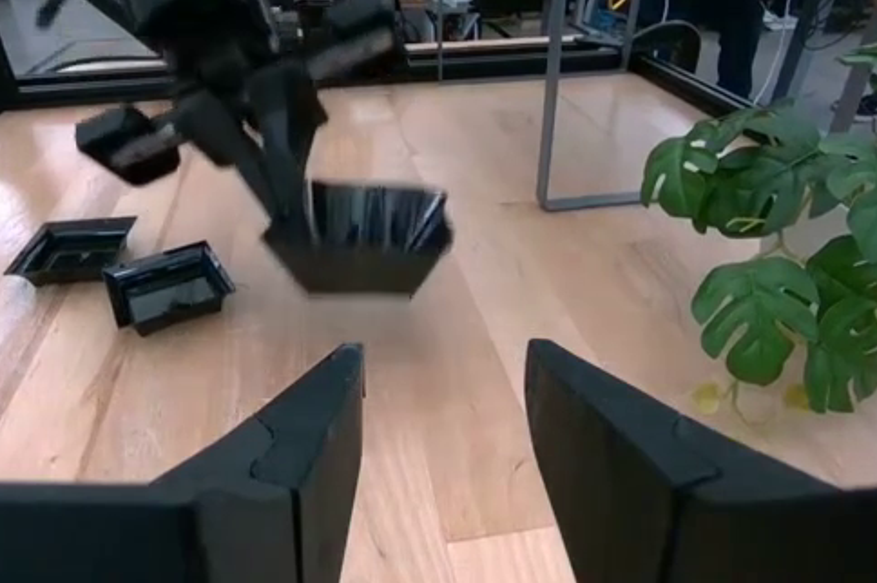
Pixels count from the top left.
Centering the tool tip on the small green potted plant calls for a sideways translation of 171 mm to the right.
I need to move sideways to line up with the small glossy black plate at (73, 248), and the move is 204 mm to the left.
